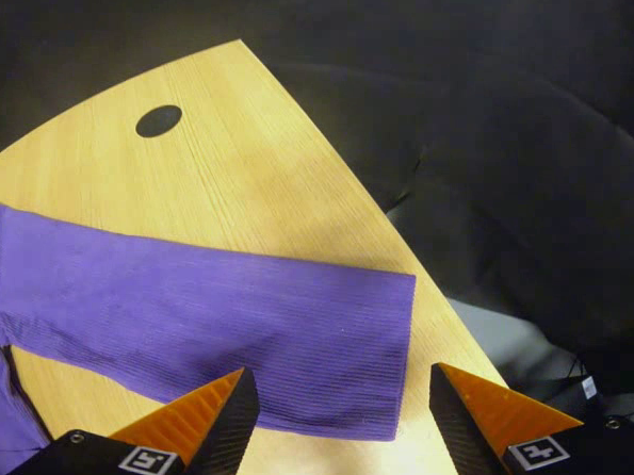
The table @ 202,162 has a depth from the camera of 0.300 meters.
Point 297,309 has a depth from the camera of 0.222 meters.
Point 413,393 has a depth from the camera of 0.192 meters.
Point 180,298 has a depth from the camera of 0.233 meters.
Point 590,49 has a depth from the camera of 0.297 meters.
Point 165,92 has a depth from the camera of 0.371 meters.
